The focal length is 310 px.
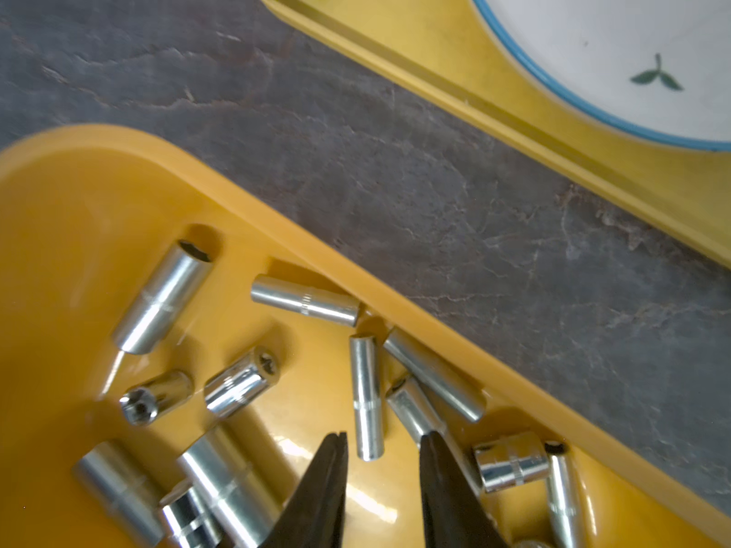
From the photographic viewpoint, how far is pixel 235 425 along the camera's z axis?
0.142 metres

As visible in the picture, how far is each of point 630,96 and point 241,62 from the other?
161mm

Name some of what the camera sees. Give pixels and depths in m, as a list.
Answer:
- slim socket [364, 399]: 0.124 m

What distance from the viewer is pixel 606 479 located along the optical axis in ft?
0.384

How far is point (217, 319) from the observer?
142 mm

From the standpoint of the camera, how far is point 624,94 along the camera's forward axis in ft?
0.357

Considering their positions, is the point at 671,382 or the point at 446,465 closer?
the point at 446,465

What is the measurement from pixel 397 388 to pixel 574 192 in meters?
0.107

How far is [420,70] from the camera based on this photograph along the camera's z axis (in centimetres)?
12.8

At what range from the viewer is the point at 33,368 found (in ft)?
0.398

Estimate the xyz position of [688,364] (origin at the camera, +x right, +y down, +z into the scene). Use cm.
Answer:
(13.4, 3.5, 12.0)

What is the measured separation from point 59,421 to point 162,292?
0.071 metres

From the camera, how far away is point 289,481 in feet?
0.456

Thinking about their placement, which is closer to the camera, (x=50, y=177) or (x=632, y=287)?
(x=50, y=177)

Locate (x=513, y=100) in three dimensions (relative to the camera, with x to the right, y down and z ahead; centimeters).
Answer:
(6.1, -6.7, 12.3)

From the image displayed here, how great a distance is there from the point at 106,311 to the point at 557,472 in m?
0.193

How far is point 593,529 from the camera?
0.396 feet
